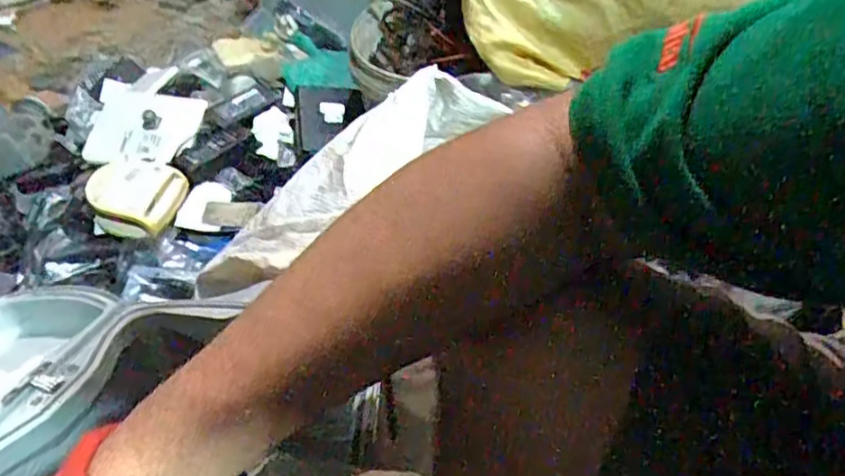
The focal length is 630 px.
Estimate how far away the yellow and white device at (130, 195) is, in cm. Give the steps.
Edges: (84, 192), (188, 192)
True span ≈ 17.8 cm
Apparent span = 188 − 84 = 104 px
Distance from the camera = focal length × true span ÷ apparent span = 630 × 17.8 ÷ 104 = 107.8 cm
